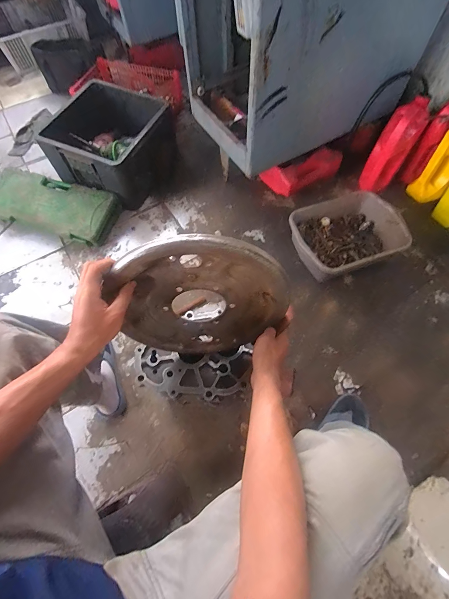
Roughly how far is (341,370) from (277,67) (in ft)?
2.67

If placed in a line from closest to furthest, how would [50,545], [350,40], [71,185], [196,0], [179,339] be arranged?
1. [50,545]
2. [179,339]
3. [350,40]
4. [196,0]
5. [71,185]

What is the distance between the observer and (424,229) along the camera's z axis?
1.03 m

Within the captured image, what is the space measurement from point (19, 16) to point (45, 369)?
2.33m

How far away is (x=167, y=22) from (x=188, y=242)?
1528 millimetres

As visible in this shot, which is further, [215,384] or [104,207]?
[104,207]

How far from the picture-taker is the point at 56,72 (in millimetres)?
1443

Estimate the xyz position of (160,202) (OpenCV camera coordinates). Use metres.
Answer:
(-0.257, -0.386, 1.142)

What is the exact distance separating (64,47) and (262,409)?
6.104ft

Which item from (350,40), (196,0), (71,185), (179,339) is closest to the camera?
(179,339)

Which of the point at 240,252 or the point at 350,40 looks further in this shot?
the point at 350,40

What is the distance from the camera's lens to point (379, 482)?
30.1cm

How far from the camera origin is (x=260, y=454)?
1.069 ft

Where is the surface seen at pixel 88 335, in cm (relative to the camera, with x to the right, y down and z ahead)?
(-18.2, 4.7, 38.2)

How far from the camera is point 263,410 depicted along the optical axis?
0.39m

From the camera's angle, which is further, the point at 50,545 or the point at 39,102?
the point at 39,102

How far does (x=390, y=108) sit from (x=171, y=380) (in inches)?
48.13

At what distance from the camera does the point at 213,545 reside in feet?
1.09

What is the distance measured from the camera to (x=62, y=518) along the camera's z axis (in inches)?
14.84

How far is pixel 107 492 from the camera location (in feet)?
2.37

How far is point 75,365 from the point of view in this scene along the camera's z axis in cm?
37.5

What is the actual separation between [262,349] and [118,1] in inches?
67.50

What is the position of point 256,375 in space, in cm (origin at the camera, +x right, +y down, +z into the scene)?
(5.0, 11.8, 44.5)
